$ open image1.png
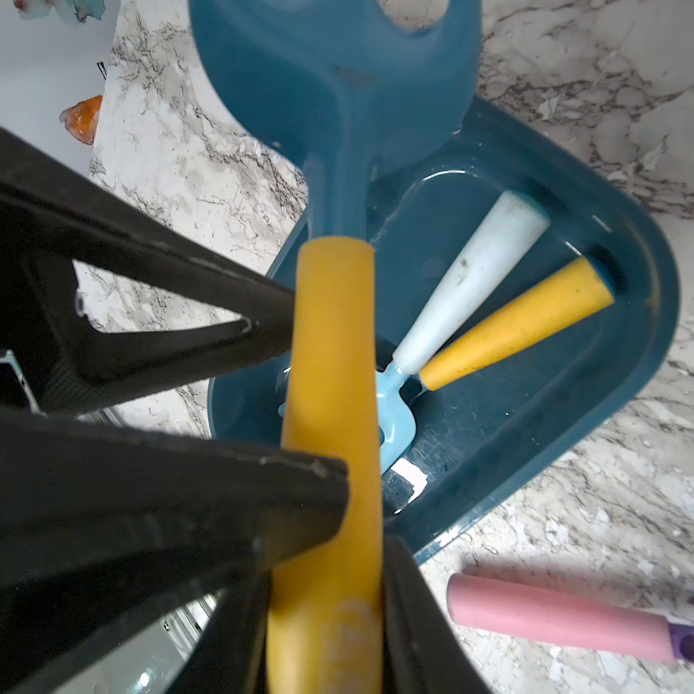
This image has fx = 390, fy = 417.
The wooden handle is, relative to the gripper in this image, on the right.
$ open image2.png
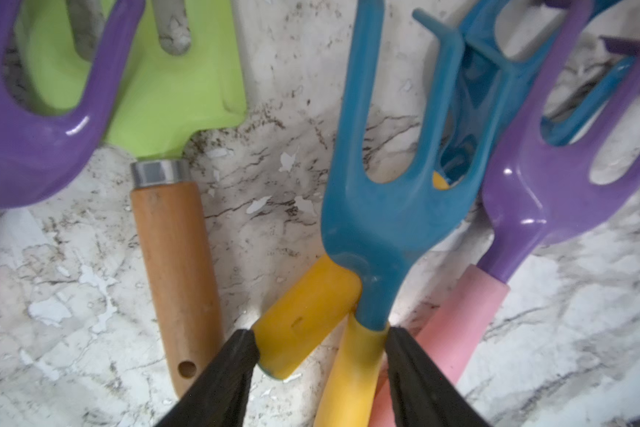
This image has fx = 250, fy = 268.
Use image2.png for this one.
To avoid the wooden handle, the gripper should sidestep right.
